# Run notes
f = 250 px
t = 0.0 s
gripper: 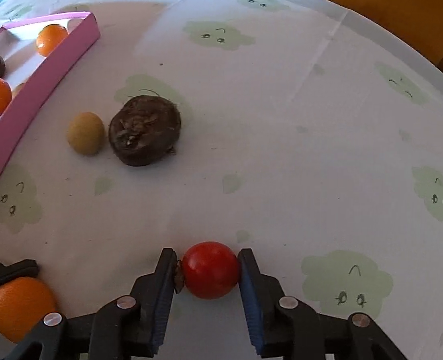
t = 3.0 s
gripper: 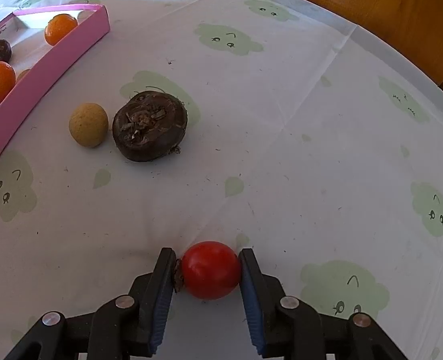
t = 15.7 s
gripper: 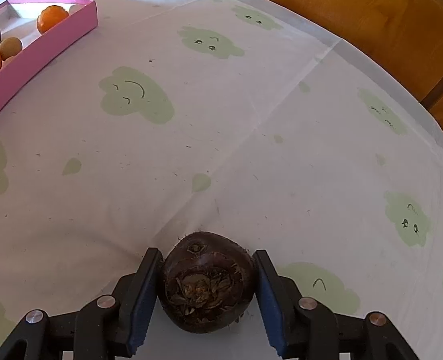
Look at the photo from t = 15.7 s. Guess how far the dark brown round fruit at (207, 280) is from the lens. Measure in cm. 9.3 cm
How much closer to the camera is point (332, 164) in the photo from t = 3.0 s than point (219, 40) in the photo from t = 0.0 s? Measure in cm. 4.1 cm
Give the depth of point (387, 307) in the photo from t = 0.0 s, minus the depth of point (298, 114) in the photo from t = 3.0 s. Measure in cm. -5.4 cm
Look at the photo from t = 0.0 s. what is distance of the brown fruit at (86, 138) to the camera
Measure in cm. 13.2 cm
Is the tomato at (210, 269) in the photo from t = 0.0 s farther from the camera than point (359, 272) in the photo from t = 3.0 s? No
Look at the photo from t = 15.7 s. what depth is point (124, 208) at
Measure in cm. 12.3 cm
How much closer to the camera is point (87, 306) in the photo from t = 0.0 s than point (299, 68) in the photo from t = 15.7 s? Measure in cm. 10.4 cm
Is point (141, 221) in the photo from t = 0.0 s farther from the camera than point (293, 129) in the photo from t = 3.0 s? No
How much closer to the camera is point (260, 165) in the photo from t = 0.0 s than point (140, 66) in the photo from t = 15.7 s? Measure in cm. 2.7 cm
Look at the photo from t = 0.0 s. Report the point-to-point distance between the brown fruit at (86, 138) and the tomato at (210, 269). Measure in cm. 10.5 cm
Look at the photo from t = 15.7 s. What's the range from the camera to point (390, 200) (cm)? 16.5 cm
